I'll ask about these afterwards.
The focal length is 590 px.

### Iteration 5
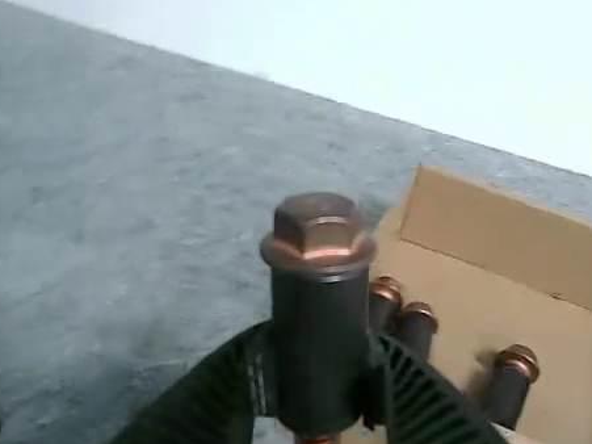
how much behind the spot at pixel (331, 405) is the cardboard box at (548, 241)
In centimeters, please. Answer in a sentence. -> It's 19.1 centimeters deeper.

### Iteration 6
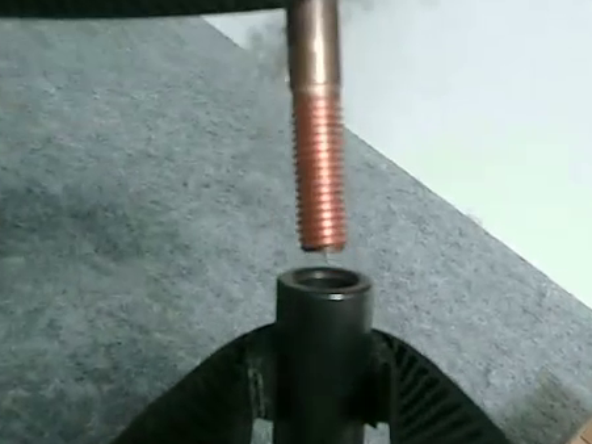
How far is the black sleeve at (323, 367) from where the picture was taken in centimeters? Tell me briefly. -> 11.1 centimeters, roughly.

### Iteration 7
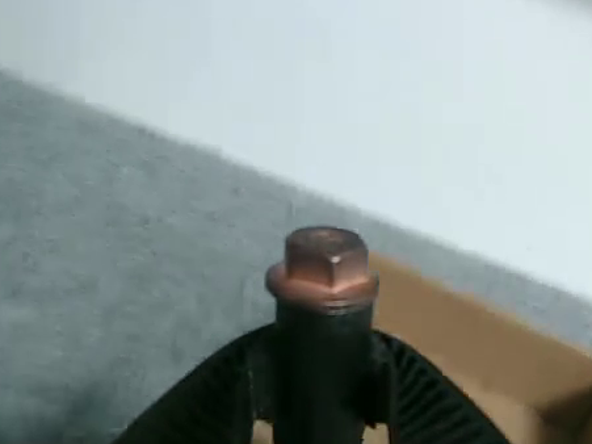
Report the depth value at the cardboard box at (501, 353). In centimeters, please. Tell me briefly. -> Maybe 31.5 centimeters.
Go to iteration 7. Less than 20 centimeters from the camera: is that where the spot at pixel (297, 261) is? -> Yes
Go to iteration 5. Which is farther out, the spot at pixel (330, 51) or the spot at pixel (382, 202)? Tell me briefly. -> The spot at pixel (330, 51), I'd say.
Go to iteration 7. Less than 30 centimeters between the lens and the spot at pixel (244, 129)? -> No
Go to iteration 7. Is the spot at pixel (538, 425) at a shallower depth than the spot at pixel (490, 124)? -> Yes
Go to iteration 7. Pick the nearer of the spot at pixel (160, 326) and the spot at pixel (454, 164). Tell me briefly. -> Closer: the spot at pixel (160, 326)
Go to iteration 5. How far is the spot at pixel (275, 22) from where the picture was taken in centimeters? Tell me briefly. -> Around 45.4 centimeters.
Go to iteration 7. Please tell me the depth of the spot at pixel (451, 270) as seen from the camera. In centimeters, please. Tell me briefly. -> Depth: 43.6 centimeters.
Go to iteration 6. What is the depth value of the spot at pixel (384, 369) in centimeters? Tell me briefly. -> Somewhere near 11.4 centimeters.
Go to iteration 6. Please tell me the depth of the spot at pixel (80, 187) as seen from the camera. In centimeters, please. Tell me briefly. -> Approximately 34.4 centimeters.
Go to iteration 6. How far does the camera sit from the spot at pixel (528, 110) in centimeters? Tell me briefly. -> About 44.5 centimeters.
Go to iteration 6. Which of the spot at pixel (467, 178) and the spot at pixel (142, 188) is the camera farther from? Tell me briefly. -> The spot at pixel (467, 178).
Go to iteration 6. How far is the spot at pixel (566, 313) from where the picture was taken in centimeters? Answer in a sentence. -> The depth is 42.2 centimeters.
